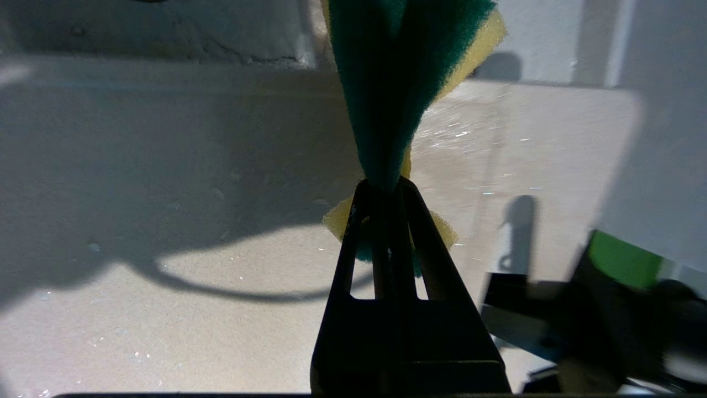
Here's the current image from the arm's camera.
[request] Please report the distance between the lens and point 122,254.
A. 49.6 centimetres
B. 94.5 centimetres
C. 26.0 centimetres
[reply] C
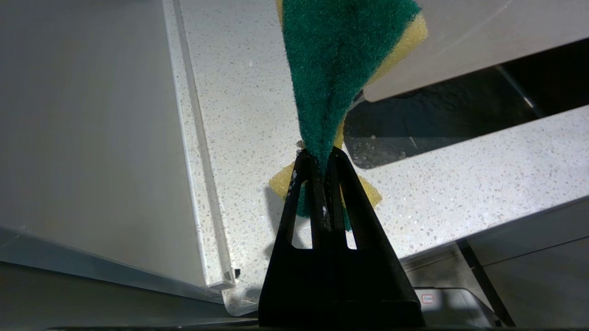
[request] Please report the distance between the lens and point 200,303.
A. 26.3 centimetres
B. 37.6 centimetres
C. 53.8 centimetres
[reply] A
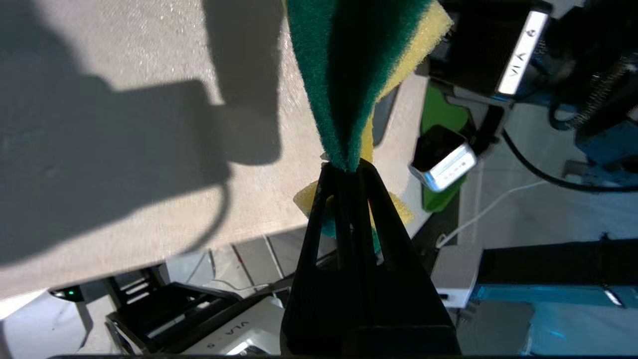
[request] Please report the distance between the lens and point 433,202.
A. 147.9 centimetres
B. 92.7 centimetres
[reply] B
